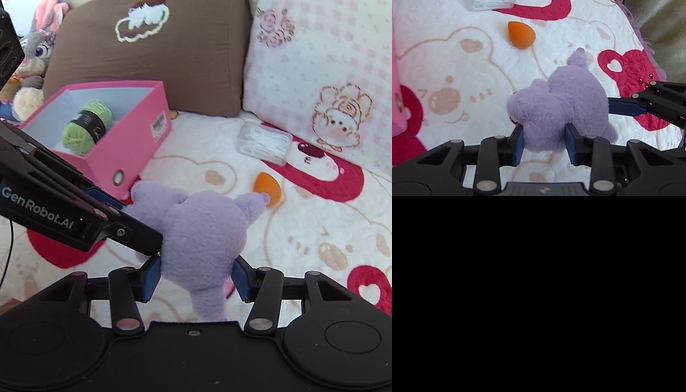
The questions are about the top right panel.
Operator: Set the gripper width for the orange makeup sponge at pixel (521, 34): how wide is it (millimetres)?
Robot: Roughly 45 millimetres
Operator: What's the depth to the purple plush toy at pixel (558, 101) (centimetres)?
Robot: Roughly 16.1 centimetres
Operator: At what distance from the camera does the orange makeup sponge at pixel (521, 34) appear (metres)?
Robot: Roughly 0.316 metres
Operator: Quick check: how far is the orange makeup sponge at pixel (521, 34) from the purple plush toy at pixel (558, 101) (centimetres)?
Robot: Roughly 18.6 centimetres
